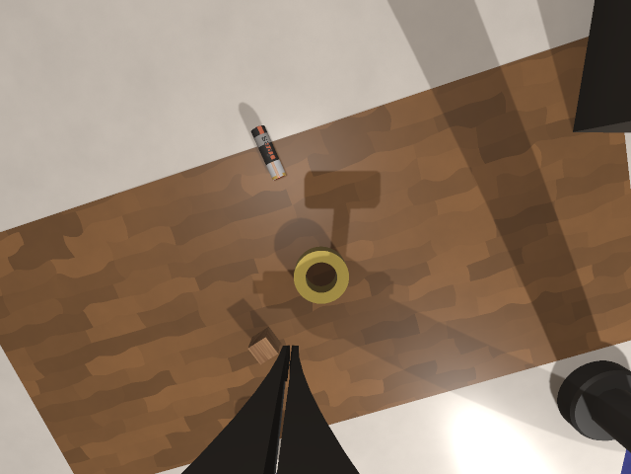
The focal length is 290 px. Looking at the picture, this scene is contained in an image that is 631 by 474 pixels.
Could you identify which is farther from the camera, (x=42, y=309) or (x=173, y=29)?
(x=42, y=309)

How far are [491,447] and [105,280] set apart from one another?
1.600 feet

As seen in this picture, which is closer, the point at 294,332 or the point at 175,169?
the point at 175,169

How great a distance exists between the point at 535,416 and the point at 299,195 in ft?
1.25

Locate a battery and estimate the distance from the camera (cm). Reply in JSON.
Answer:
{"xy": [268, 152], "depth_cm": 27.4}

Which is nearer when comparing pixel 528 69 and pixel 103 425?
pixel 528 69

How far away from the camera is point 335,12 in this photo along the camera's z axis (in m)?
0.27

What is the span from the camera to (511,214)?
30.1cm

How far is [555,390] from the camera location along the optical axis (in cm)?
34.0

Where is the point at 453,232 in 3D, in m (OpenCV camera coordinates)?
(0.144, -0.005, 0.304)

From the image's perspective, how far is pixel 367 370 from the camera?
0.33 meters

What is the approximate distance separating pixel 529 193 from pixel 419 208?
0.11 meters

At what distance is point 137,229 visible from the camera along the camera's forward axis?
11.84 inches

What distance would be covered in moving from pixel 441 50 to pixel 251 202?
23.0cm

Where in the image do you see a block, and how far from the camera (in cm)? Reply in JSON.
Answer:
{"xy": [264, 346], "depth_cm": 30.2}

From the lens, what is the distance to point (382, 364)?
0.33 metres

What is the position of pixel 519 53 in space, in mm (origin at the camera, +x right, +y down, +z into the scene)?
(191, -171, 273)

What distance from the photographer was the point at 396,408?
34.3cm

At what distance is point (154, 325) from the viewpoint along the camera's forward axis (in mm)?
321
